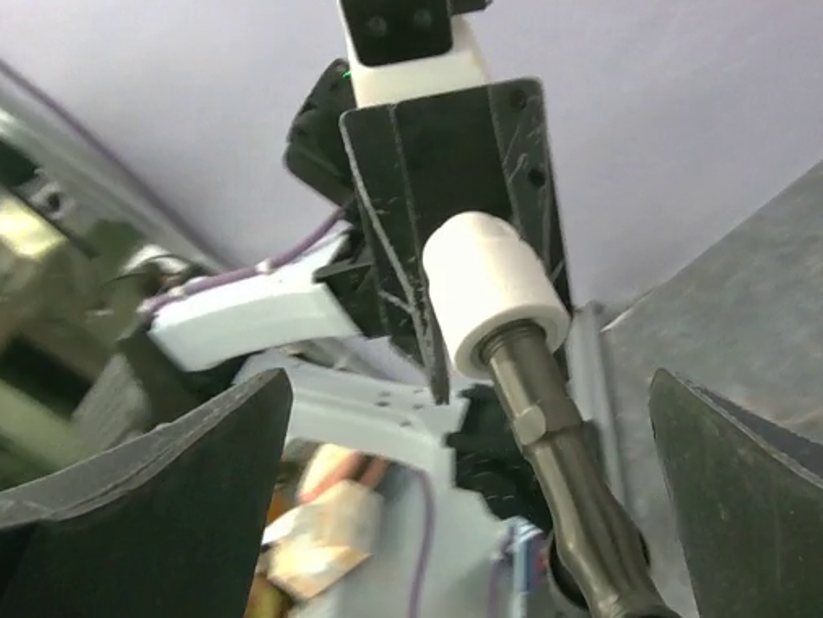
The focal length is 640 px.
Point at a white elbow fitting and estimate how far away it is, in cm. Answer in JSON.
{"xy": [487, 277], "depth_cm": 19.0}
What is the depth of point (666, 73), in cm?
66.6
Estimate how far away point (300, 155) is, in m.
0.345
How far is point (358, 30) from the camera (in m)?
0.250
